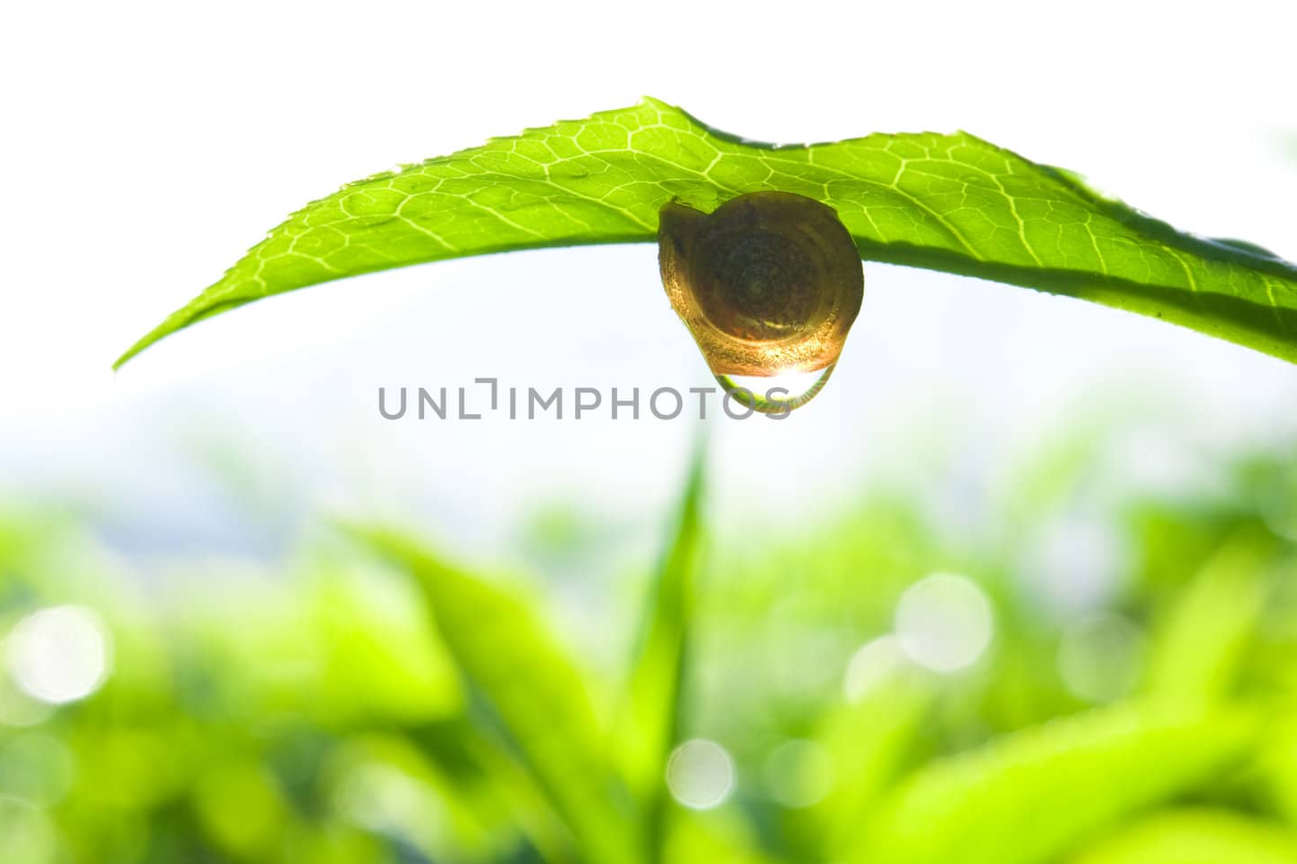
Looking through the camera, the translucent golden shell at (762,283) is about 9.9 cm away.
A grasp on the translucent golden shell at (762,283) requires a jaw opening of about 1.2 cm.
